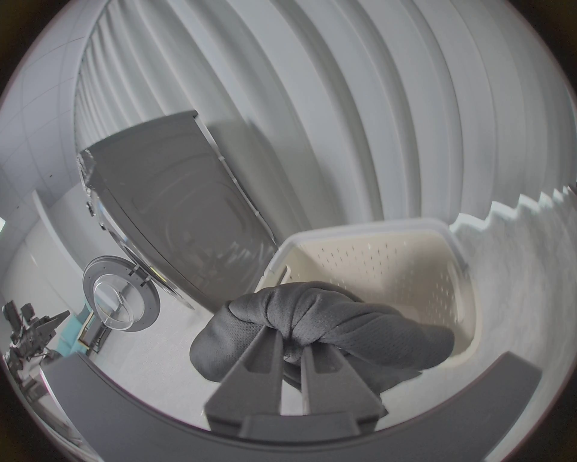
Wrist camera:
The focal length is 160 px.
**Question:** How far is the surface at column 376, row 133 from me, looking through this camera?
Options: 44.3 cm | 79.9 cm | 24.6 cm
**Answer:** 44.3 cm

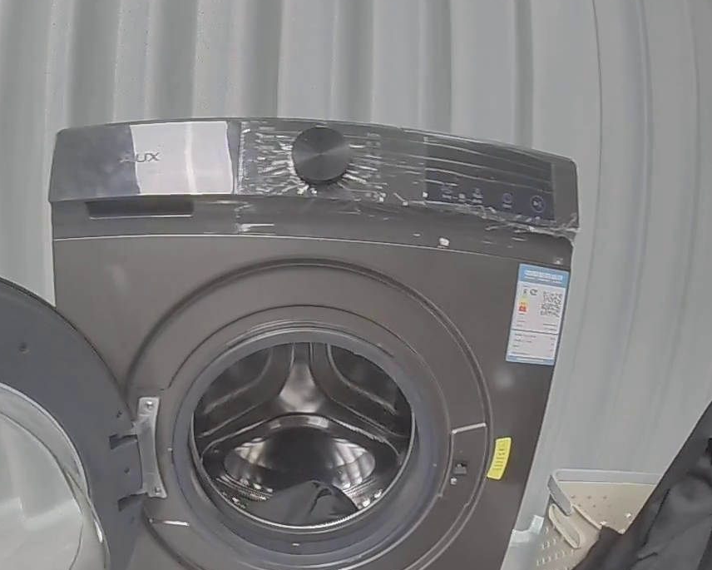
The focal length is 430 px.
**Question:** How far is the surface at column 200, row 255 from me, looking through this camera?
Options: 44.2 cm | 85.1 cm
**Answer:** 44.2 cm

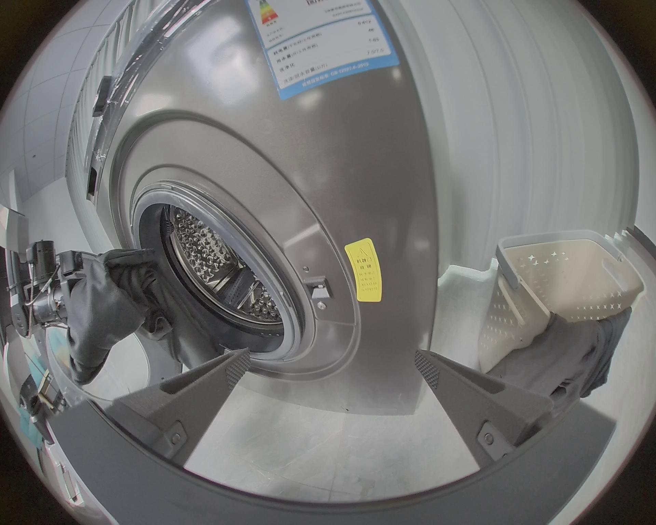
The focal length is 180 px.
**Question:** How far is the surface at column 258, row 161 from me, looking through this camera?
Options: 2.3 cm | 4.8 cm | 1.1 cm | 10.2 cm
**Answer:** 10.2 cm

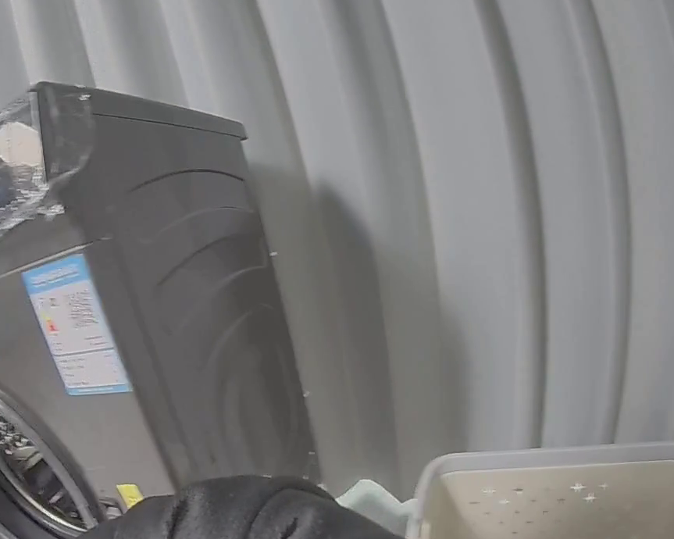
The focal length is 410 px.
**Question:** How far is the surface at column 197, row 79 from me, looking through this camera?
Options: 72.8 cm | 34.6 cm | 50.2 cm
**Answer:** 72.8 cm

